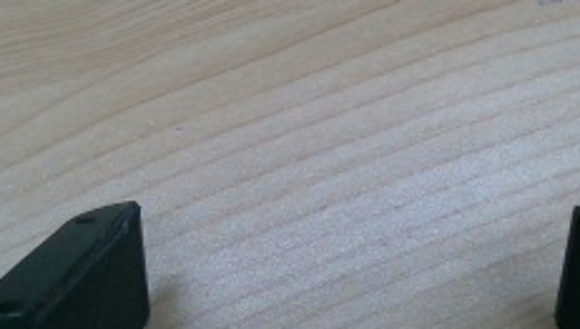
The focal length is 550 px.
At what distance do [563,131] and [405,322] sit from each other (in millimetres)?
62

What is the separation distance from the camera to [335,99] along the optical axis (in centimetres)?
13.3

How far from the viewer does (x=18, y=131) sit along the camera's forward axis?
0.422ft

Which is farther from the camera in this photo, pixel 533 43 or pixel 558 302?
pixel 533 43

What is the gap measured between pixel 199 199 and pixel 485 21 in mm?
89

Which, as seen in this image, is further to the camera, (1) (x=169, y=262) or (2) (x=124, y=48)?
(2) (x=124, y=48)

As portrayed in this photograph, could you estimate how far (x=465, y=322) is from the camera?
0.105m

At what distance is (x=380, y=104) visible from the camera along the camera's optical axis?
0.132 metres

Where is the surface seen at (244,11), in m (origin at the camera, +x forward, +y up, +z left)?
(0.148, 0.040, 0.012)

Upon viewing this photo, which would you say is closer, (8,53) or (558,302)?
(558,302)

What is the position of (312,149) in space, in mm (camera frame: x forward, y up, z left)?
(126, 3, -5)

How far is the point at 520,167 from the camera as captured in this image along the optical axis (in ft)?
0.404

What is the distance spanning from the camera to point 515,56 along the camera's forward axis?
14.0 centimetres

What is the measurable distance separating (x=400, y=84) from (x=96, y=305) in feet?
0.297

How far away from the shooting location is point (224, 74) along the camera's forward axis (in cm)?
13.7

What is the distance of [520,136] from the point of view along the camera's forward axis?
127 millimetres

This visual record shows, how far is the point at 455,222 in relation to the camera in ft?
0.382

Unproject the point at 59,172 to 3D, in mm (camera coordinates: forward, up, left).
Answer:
(123, -2, 52)

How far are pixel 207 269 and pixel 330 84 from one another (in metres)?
0.055

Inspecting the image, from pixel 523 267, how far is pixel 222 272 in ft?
0.205
